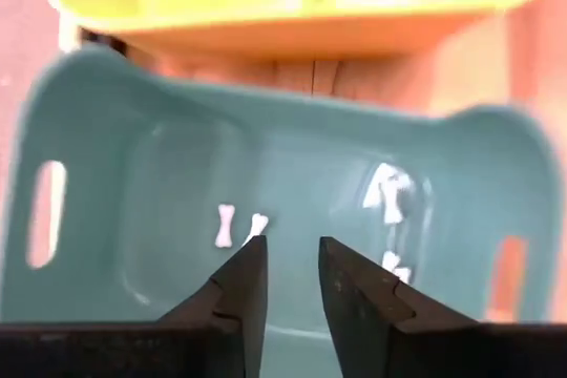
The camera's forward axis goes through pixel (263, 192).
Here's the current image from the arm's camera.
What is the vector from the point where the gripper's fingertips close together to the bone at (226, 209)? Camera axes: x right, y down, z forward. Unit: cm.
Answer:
(-3.2, -0.9, 9.1)
